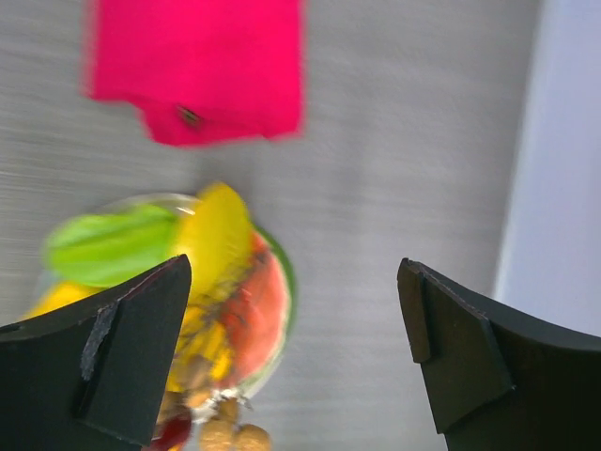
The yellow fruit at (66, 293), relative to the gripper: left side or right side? left
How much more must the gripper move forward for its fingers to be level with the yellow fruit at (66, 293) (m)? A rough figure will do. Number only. 0.05
